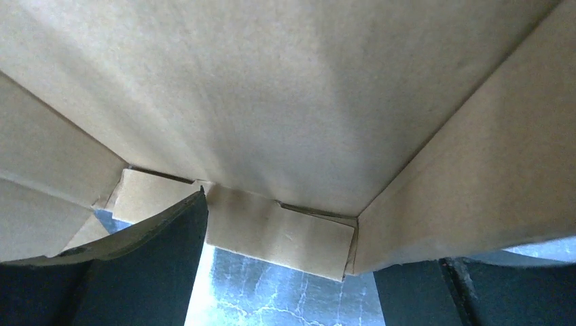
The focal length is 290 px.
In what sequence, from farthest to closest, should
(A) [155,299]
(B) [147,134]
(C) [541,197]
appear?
1. (B) [147,134]
2. (A) [155,299]
3. (C) [541,197]

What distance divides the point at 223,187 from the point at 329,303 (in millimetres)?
82

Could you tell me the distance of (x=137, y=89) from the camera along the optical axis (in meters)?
0.09

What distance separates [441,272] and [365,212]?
0.187ft

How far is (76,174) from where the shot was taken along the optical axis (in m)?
0.14

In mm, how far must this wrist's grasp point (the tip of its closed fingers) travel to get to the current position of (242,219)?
24

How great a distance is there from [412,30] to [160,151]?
114mm

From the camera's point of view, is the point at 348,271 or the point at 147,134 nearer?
the point at 147,134

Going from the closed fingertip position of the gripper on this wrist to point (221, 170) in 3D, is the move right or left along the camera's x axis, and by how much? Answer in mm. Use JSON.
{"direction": "left", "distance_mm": 28}

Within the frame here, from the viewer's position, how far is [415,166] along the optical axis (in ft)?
0.26

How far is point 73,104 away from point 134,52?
5.9 centimetres

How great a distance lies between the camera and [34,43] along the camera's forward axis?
0.261 feet

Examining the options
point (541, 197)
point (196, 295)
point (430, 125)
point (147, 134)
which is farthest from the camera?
point (196, 295)

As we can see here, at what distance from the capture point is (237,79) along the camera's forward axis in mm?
71

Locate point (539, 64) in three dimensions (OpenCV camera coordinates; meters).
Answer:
(0.036, -0.014, 0.041)

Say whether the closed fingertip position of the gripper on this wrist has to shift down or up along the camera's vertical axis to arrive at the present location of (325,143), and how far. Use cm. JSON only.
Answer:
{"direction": "up", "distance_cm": 2.3}

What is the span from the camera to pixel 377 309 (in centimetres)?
15.0

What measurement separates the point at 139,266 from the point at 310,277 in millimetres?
96

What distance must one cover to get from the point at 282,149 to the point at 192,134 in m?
0.03

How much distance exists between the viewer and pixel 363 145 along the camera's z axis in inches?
3.25

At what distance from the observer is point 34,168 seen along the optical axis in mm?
126

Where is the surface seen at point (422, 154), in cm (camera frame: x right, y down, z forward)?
(3.6, -0.3, 7.7)

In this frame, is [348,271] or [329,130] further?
[348,271]

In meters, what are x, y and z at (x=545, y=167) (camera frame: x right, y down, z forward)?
(0.035, 0.000, 0.039)

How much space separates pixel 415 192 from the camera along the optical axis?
0.08m

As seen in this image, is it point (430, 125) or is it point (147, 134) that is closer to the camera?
point (430, 125)

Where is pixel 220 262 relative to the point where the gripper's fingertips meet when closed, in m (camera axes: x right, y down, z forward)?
(-0.034, 0.037, 0.009)
